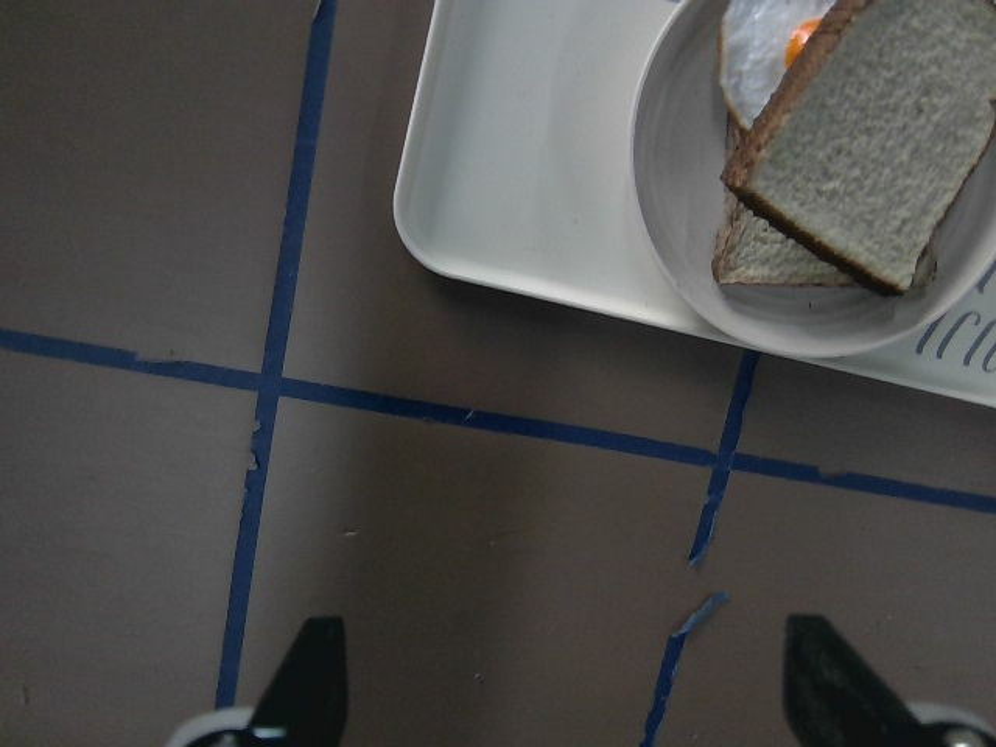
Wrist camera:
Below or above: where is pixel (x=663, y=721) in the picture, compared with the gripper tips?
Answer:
Pixel (x=663, y=721) appears below the gripper tips in the picture.
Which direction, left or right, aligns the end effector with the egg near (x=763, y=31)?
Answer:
Looks like right.
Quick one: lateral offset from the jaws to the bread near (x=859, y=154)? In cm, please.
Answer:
15.2 centimetres to the right, more or less.
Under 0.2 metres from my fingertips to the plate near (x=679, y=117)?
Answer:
no
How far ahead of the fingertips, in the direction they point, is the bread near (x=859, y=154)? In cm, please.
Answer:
18.4 centimetres along the approach axis.
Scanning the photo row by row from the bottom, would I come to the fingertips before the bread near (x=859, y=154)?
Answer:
Yes.
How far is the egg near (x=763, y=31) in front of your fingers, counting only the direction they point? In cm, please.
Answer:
Approximately 19.1 centimetres.
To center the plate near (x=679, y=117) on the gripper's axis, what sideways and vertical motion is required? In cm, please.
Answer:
Move the gripper 7.5 centimetres to the right and 16.4 centimetres up.
